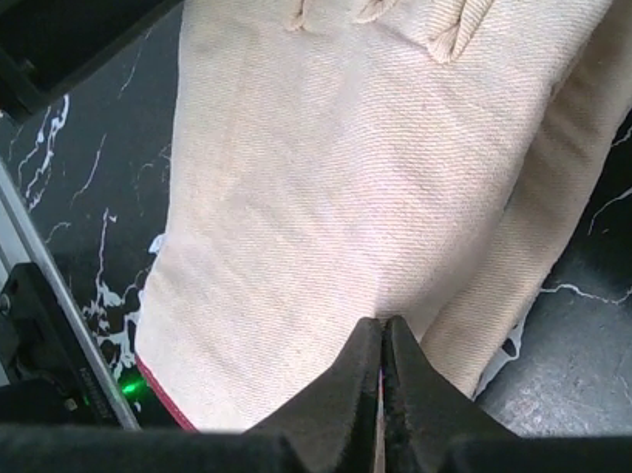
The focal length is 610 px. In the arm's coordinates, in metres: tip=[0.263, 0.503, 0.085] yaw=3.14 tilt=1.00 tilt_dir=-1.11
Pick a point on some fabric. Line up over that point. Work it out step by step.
Fabric: pixel (416, 67)
Going straight down, the gripper lands at: (444, 318)
Error right in the image ≈ 0.003 m
Error up in the image ≈ 0.066 m
Image right, in the arm's axes = (cos(yaw), sin(yaw)) = (cos(3.14), sin(3.14)) = (-1.000, 0.002)
Image up, in the arm's axes = (-sin(yaw), cos(yaw)) = (-0.002, -1.000)
Move = error right × image right + error up × image up = 0.003 × (-1.000, 0.002) + 0.066 × (-0.002, -1.000) = (-0.003, -0.066) m
Target = tip + move = (0.263, 0.503) + (-0.003, -0.066) = (0.260, 0.437) m
Length of the move = √((-0.003)² + (-0.066)²) = 0.066 m
Lined up to begin with (within 0.02 m)? 0.066 ≥ 0.02, so no
